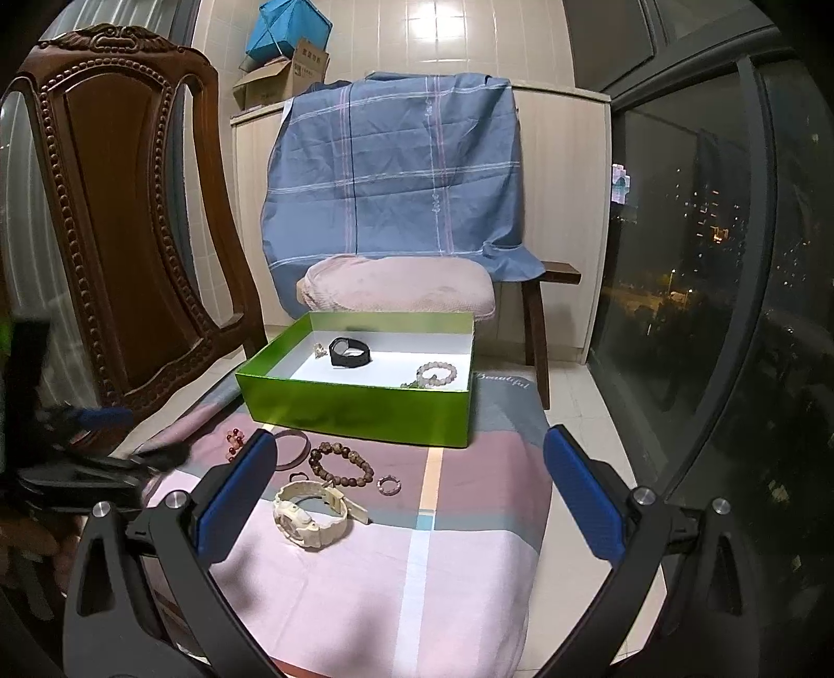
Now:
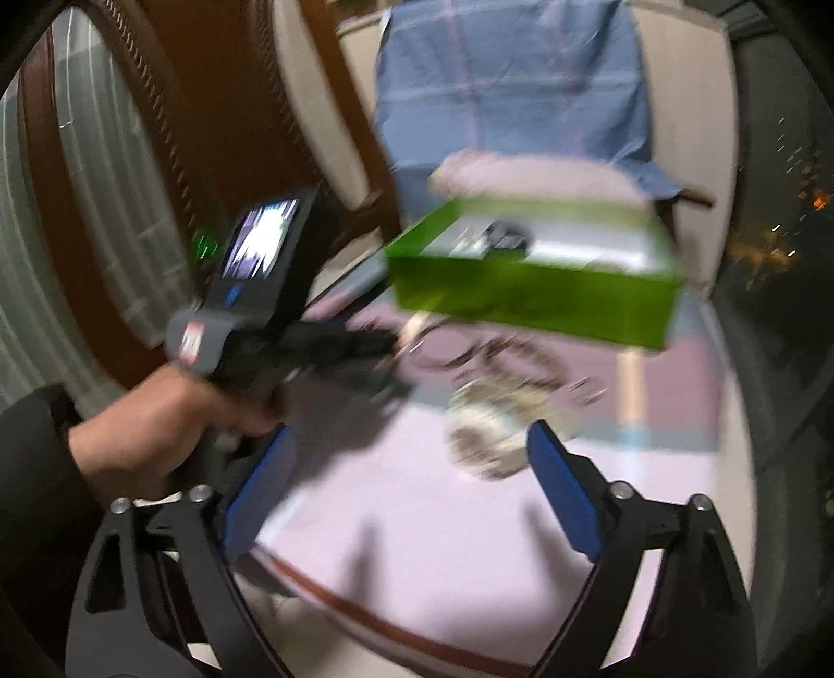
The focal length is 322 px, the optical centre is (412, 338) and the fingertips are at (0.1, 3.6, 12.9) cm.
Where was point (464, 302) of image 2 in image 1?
[301, 415]
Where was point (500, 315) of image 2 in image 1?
[330, 425]
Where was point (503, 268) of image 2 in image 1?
[332, 388]
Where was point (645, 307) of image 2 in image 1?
[447, 416]
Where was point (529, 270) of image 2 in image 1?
[352, 389]
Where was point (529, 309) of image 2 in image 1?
[353, 419]
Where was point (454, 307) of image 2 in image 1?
[294, 419]
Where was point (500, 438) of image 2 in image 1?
[305, 524]
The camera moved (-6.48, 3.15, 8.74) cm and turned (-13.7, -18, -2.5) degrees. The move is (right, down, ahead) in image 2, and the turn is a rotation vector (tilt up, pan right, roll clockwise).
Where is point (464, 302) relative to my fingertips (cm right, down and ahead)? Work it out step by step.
In image 1: (301, 415)
Lens distortion: too large to triangulate
Depth by eye ≈ 29.3 cm
Right of the camera = (x - centre x) · depth / focal length = (464 - 412) · 29.3 / 322 = 4.7 cm
Down from the camera = (y - centre y) · depth / focal length = (302 - 338) · 29.3 / 322 = -3.3 cm
From the fingertips = (right, down, depth) - fingertips = (4.7, -3.3, 29.3) - (0.1, 3.6, 12.9) = (4.6, -6.9, 16.4) cm
Between the fingers? no
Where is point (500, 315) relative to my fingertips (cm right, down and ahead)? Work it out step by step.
In image 1: (330, 425)
Lens distortion: too large to triangulate
Depth by eye ≈ 28.2 cm
Right of the camera ≈ 7.9 cm
Down from the camera ≈ -2.1 cm
From the fingertips = (right, down, depth) - fingertips = (7.9, -2.1, 28.2) - (0.1, 3.6, 12.9) = (7.8, -5.7, 15.3) cm
Between the fingers? no
